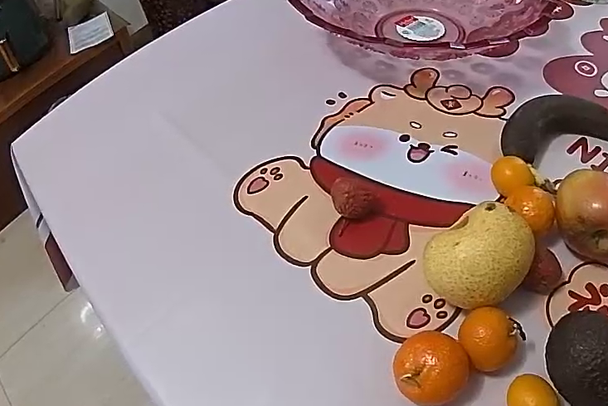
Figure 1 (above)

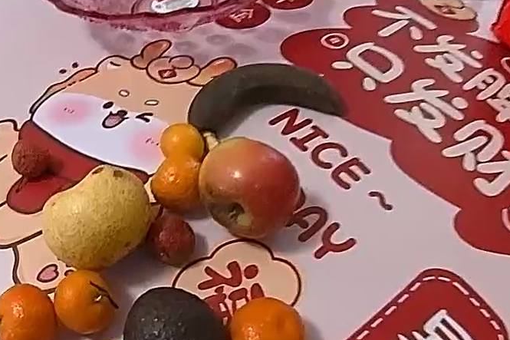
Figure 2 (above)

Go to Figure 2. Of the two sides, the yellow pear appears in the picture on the left.
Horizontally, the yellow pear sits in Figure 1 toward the right.
